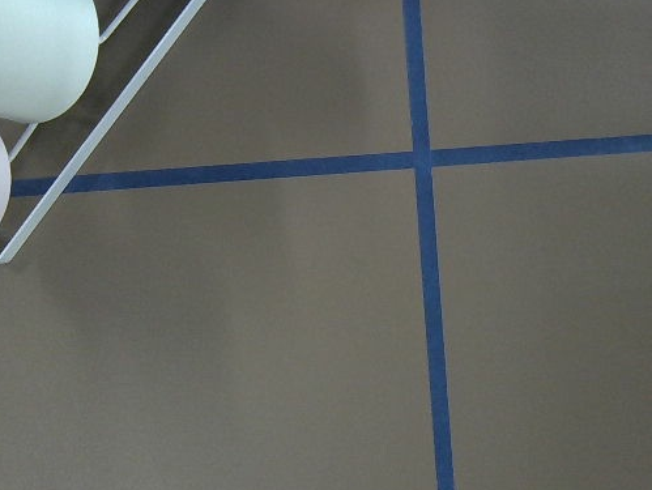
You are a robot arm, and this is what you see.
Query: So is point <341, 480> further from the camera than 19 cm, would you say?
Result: Yep.
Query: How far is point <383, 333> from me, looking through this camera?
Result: It's 34.6 cm away.
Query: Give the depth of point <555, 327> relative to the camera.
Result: It's about 34.5 cm away.
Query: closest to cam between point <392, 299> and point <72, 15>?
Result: Closer: point <72, 15>
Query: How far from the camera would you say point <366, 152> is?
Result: Approximately 34.3 cm.
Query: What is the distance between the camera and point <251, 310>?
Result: It's about 34.6 cm away.
